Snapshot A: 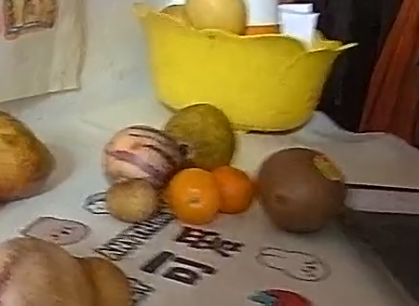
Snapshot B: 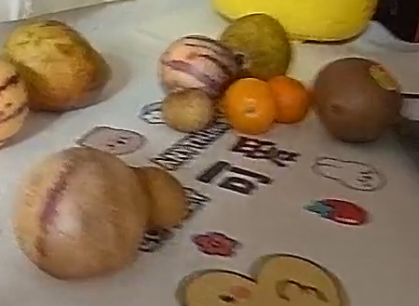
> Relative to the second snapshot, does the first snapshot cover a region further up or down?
Up.
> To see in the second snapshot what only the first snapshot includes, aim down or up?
Up.
